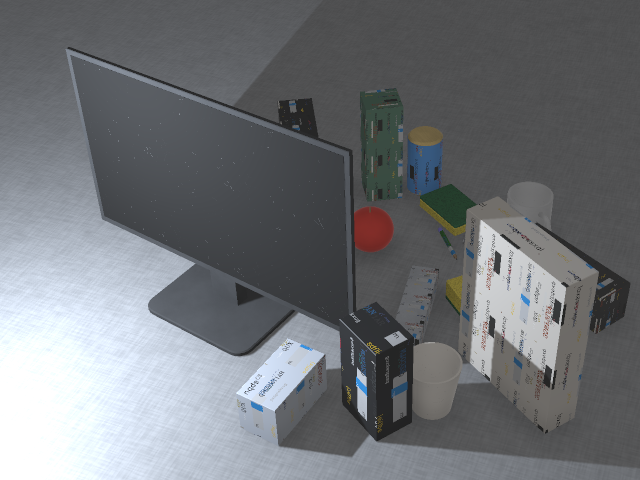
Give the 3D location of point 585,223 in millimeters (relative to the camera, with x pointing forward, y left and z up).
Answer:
(1875, -488, 30)

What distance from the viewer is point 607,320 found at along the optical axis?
1645 mm

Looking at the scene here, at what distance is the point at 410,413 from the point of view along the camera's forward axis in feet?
4.916

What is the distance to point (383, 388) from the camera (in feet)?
4.685

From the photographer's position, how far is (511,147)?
208.2cm

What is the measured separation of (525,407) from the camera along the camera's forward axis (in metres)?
1.507

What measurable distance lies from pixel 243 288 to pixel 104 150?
1.068 feet

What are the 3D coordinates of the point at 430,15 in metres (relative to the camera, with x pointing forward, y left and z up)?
(2.567, -0.278, 0.565)

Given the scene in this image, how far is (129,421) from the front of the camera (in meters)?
1.538

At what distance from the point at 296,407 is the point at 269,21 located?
4.406 feet

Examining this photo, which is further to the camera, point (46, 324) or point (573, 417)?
point (46, 324)

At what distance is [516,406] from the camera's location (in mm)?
1528

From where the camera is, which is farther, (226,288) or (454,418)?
(226,288)

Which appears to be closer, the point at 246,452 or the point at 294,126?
the point at 246,452

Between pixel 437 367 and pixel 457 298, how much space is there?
0.180m

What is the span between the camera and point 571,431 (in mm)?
1489

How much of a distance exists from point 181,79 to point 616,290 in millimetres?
1174
